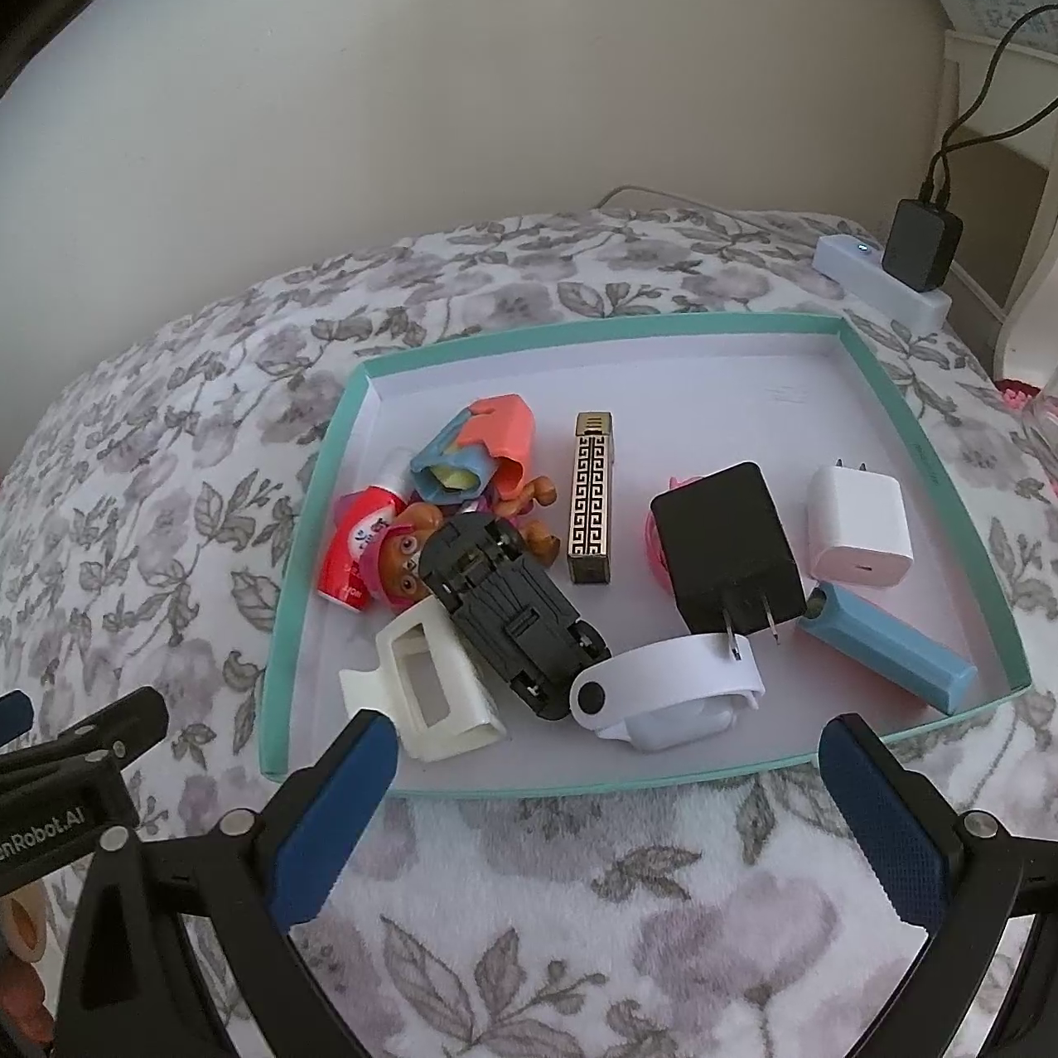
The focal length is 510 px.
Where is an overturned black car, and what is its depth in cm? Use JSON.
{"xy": [513, 620], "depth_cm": 16.4}
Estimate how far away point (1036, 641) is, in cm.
17.9
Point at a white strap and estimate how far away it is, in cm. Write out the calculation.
Pixel: (670, 686)
Edge pixels: (574, 720), (758, 669)
Size in pixels = √((758 − 574)² + (720 − 669)²) = 191 px
Real size ≈ 5.8 cm
Distance = focal length × real size / size in pixels = 510 × 5.8 / 191 = 15.5 cm
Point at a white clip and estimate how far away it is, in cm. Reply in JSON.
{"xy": [430, 686], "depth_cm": 17.0}
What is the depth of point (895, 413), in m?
0.227
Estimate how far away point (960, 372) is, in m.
0.281
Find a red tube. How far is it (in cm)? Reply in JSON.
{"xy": [355, 553], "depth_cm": 19.6}
